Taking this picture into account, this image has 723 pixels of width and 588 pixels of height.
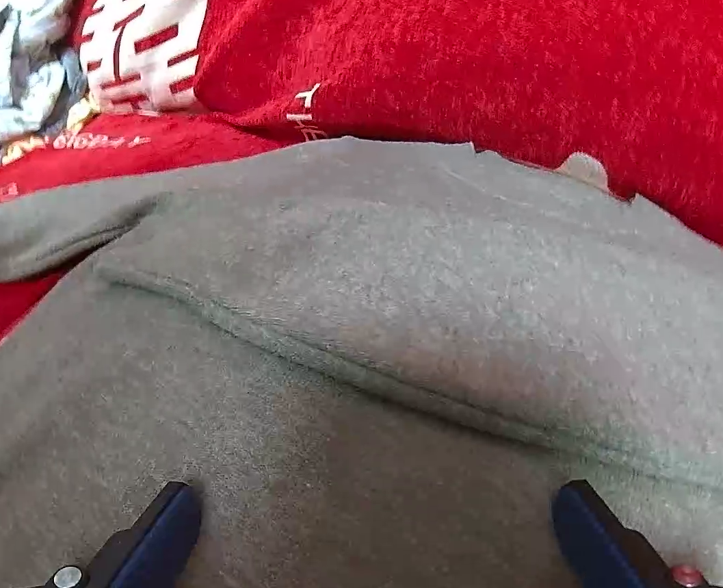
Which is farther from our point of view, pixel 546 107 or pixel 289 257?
pixel 546 107

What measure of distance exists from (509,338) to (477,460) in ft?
0.14

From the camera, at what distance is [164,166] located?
385 mm

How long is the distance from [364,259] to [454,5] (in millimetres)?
233

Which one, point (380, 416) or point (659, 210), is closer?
point (380, 416)

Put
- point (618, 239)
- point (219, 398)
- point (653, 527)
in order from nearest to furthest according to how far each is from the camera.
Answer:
point (653, 527), point (219, 398), point (618, 239)

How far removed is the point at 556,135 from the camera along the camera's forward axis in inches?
10.72

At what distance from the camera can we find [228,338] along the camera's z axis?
14.8 centimetres

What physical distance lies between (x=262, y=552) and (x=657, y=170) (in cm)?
31.9

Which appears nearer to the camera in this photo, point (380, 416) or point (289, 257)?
point (380, 416)

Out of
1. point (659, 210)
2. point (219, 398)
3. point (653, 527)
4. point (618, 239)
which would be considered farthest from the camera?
point (659, 210)

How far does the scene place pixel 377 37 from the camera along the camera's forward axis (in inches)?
11.85

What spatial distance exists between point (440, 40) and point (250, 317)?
0.26m

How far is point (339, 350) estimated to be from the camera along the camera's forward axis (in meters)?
0.13

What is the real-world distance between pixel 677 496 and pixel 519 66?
0.28 m

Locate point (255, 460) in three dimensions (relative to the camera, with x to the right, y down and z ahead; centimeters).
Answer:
(-3.1, 4.7, 11.3)

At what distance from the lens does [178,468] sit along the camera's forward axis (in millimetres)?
110

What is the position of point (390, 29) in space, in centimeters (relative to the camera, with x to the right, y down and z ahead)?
(2.1, -21.5, 29.1)

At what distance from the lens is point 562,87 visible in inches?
9.63

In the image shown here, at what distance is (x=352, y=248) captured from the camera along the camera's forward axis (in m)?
0.17

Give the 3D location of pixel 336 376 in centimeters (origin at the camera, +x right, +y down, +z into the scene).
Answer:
(-0.8, 2.5, 13.0)

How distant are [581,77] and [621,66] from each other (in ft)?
0.10

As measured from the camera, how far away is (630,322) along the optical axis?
0.448ft
